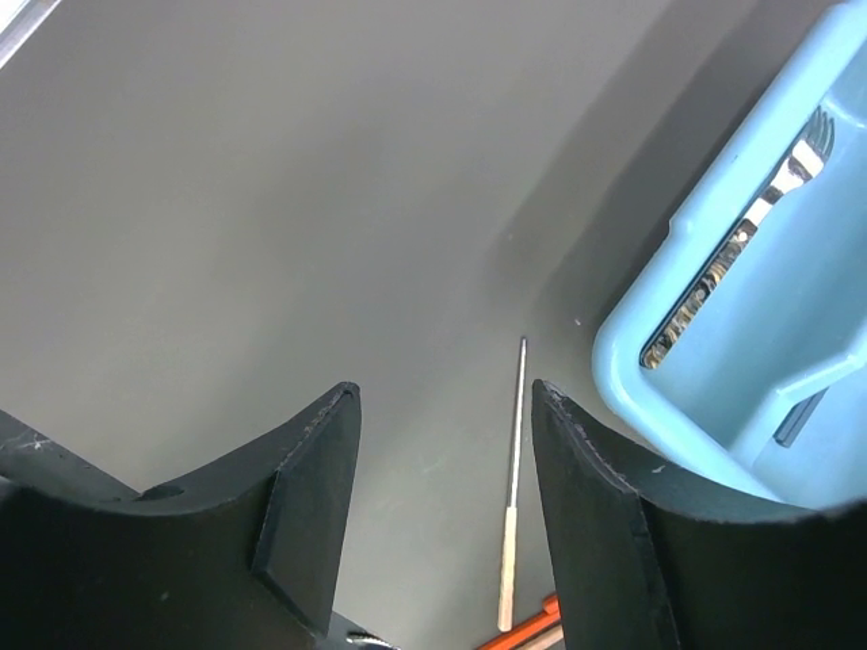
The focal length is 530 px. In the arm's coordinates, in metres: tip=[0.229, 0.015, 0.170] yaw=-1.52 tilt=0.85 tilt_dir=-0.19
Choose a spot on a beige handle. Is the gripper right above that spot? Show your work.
Beige handle: at (510, 531)
Where the gripper would land: (374, 346)
Gap right in the picture ≈ 0.084 m
Gap up in the picture ≈ -0.119 m
Picture right, in the arm's axes = (cos(yaw), sin(yaw)) = (cos(-1.52), sin(-1.52)) = (0.051, -0.999)
Picture up, in the arm's axes = (-sin(yaw), cos(yaw)) = (0.999, 0.051)
Move = gap right × picture right + gap up × picture up = 0.084 × (0.051, -0.999) + (-0.119) × (0.999, 0.051) = (-0.115, -0.090) m
New position = tip + move = (0.229, 0.015) + (-0.115, -0.090) = (0.114, -0.075) m
Distance to move = √((-0.115)² + (-0.090)²) = 0.146 m
Lined up (within 0.02 m)? 0.146 ≥ 0.02, so no
